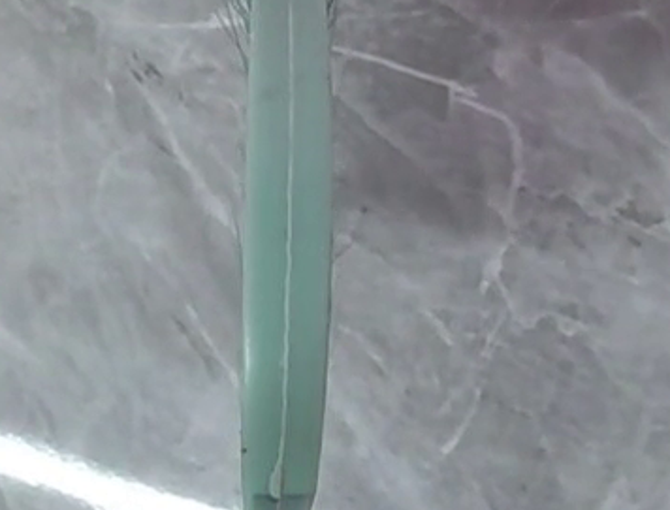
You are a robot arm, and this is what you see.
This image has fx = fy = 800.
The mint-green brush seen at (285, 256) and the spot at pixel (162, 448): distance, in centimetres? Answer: 22.8 centimetres.
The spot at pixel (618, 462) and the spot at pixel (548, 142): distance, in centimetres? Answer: 11.6 centimetres.
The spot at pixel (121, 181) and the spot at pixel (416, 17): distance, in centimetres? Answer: 12.3 centimetres.
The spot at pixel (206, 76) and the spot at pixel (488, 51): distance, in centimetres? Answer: 10.1 centimetres.
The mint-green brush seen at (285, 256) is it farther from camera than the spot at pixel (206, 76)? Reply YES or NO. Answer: NO.
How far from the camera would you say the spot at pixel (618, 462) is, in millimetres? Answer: 267 millimetres.
